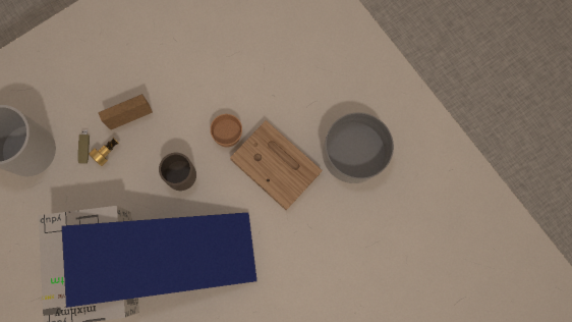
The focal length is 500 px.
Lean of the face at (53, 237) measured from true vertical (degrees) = 90
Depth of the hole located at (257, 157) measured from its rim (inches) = 0.2
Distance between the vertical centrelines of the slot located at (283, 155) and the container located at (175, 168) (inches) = 5.2
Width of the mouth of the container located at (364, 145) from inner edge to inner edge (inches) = 3.1
